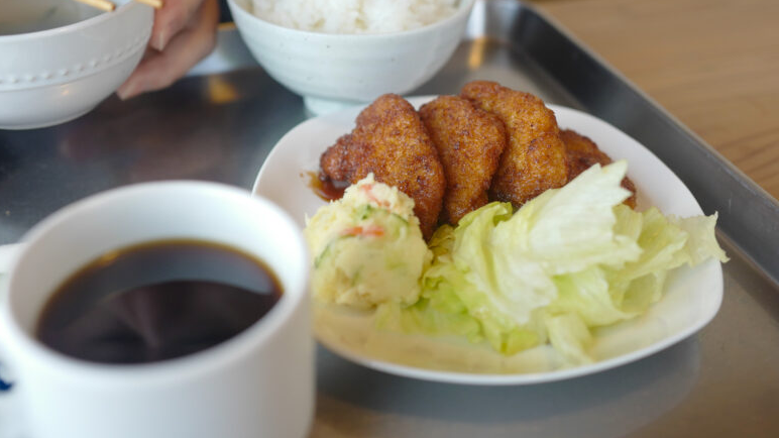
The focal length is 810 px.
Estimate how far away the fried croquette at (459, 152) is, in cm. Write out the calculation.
Endpoints: (444, 95), (469, 212)
Real size ≈ 5.2 cm
Apparent size = sqrt((469 - 444)^2 + (212 - 95)^2) = 120 px
Distance from the camera = focal length * real size / apparent size = 810 * 5.2 / 120 = 35.1 cm
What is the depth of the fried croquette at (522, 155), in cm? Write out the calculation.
Endpoints: (482, 80), (518, 206)
Real size ≈ 5.7 cm
Apparent size = sqrt((518 - 482)^2 + (206 - 80)^2) = 131 px
Distance from the camera = focal length * real size / apparent size = 810 * 5.7 / 131 = 35.2 cm
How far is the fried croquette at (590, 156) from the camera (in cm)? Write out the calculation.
Endpoints: (561, 130), (635, 206)
Real size ≈ 4.9 cm
Apparent size = sqrt((635 - 561)^2 + (206 - 130)^2) = 106 px
Distance from the camera = focal length * real size / apparent size = 810 * 4.9 / 106 = 37.4 cm
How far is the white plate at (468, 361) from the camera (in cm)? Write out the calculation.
Endpoints: (255, 193), (681, 181)
Real size ≈ 14.7 cm
Apparent size = sqrt((681 - 255)^2 + (193 - 181)^2) = 426 px
Distance from the camera = focal length * real size / apparent size = 810 * 14.7 / 426 = 28.0 cm
